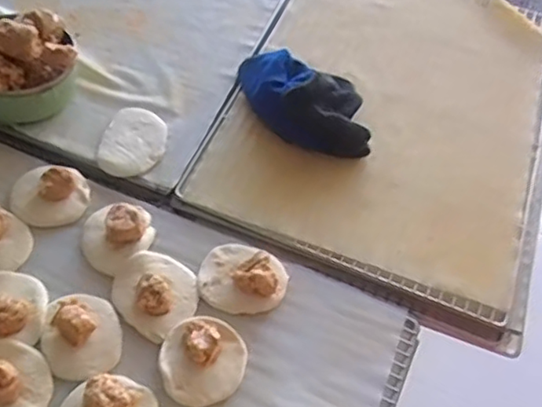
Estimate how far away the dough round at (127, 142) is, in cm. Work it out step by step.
Edge pixels: (98, 144), (166, 144)
True span ≈ 8.4 cm
Span in the image = 166 - 98 = 68 px
Focal length ≈ 610 px
Depth = focal length × true span / span in the image = 610 × 8.4 / 68 = 75.4 cm
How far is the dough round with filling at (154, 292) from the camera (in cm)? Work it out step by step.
Edge pixels: (127, 260), (193, 315)
True span ≈ 9.1 cm
Span in the image = √((193 - 127)² + (315 - 260)²) = 86 px
Depth = focal length × true span / span in the image = 610 × 9.1 / 86 = 64.5 cm
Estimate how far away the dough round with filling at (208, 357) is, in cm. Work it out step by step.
Edge pixels: (203, 316), (203, 406)
True span ≈ 9.1 cm
Span in the image = 406 - 316 = 90 px
Depth = focal length × true span / span in the image = 610 × 9.1 / 90 = 61.7 cm
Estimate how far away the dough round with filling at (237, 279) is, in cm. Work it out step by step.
Edge pixels: (197, 279), (288, 279)
True span ≈ 9.8 cm
Span in the image = 288 - 197 = 91 px
Depth = focal length × true span / span in the image = 610 × 9.8 / 91 = 65.7 cm
